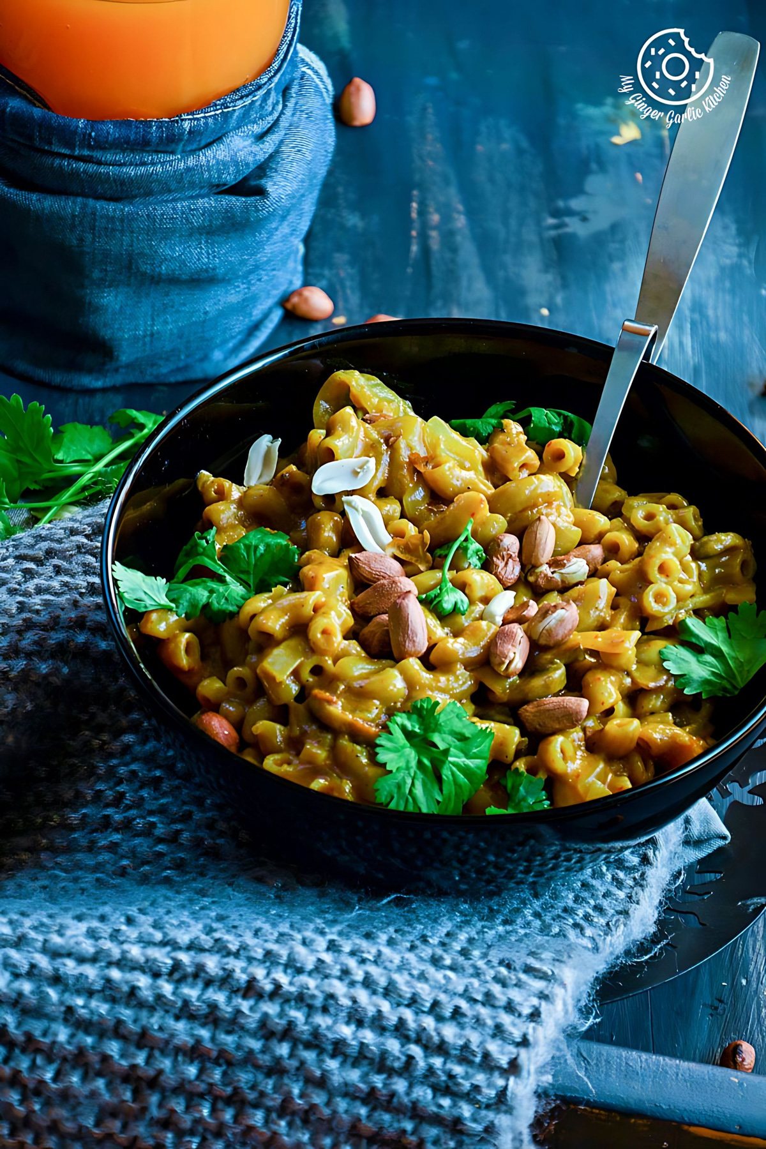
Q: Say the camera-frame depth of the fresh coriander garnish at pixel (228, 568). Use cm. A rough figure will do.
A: 39 cm
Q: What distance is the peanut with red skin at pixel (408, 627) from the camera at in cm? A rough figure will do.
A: 37 cm
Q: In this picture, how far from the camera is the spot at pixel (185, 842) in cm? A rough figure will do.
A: 39 cm
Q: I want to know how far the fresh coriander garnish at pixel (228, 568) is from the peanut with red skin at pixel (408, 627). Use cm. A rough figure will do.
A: 5 cm
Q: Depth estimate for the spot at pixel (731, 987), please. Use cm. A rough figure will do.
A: 40 cm
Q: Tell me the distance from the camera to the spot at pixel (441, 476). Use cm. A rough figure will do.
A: 40 cm
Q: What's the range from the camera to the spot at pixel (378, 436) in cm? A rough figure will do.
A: 41 cm
